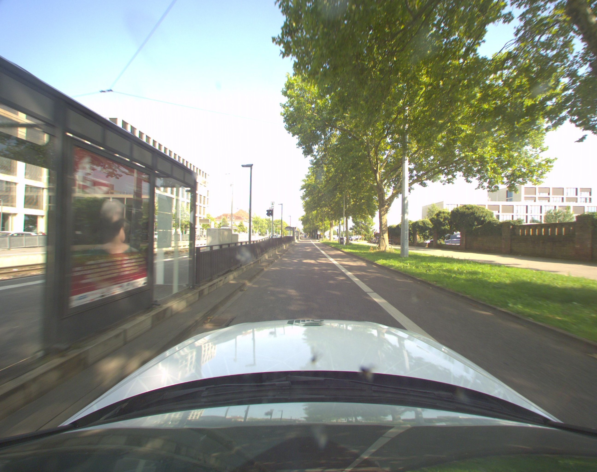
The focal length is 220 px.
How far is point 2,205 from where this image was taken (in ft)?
86.5

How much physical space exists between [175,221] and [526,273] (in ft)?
38.5

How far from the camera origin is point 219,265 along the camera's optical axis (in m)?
6.47

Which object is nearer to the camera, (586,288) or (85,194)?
(586,288)

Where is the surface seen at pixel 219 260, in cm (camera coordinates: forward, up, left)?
(649, -74, 241)

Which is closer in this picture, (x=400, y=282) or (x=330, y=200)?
(x=400, y=282)

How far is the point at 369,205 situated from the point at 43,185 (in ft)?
147

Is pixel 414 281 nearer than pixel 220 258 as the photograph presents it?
No

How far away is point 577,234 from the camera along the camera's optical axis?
12.9 metres

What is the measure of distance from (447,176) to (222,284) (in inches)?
884

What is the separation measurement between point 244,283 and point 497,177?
1916 cm

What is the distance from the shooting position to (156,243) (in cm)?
2108

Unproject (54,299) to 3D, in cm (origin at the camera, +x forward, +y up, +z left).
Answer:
(384, -111, 426)

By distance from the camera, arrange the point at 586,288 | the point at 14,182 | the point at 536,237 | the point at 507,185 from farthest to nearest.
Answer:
the point at 14,182, the point at 507,185, the point at 536,237, the point at 586,288

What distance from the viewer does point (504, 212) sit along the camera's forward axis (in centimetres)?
7602

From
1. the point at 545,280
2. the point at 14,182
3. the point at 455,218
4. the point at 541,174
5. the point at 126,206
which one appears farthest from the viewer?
the point at 126,206

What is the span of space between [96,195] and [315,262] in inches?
1741

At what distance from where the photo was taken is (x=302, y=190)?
3551cm

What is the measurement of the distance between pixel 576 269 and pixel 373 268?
845cm

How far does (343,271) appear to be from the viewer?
949 centimetres

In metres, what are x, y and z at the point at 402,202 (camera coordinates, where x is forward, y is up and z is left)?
(15.29, 2.15, -6.87)

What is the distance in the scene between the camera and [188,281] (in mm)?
4985

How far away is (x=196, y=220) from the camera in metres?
5.03
